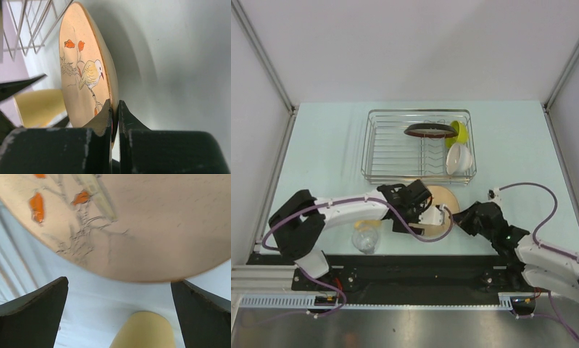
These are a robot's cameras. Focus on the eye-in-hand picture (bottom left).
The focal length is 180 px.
Is the mug at pixel (141, 340) on the left or right of the gripper as seen in the photo?
Answer: Right, judging by the image.
what is distance of the mug at pixel (141, 340) to the camera
Answer: It's about 17.7 cm away.
